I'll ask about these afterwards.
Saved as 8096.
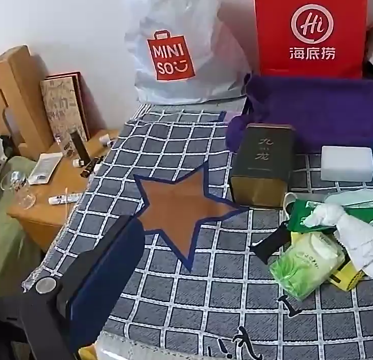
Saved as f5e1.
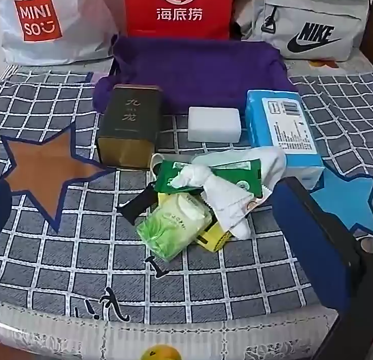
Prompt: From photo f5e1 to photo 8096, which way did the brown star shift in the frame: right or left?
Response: right

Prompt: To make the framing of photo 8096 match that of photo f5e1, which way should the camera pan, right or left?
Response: right

